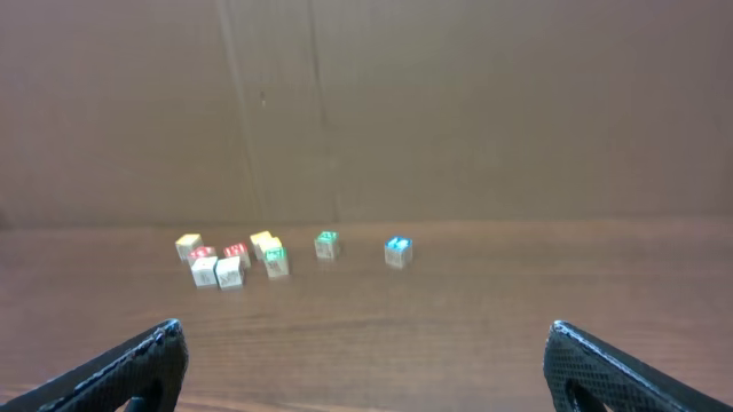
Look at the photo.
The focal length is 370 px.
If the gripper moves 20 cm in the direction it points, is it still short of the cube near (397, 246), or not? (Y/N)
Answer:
Y.
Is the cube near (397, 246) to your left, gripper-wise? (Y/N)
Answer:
N.
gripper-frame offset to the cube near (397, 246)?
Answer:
Right 4.6 cm, then down 19.6 cm, then forward 37.4 cm.
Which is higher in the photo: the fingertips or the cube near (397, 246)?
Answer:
The cube near (397, 246).
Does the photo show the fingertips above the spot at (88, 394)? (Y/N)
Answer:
Y.
